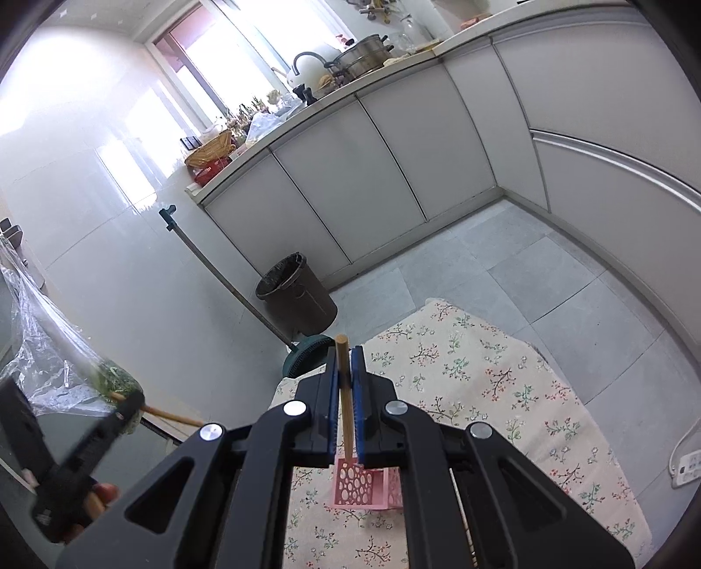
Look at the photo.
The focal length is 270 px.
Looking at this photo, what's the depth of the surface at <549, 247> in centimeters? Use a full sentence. The surface at <549, 247> lies at roughly 77.3 cm from the camera.
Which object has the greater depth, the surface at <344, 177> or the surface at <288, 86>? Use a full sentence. Of the pair the surface at <344, 177> and the surface at <288, 86>, the one farther out is the surface at <288, 86>.
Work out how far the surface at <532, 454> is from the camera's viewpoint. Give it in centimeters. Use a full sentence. The surface at <532, 454> appears at a camera distance of 24.3 cm.
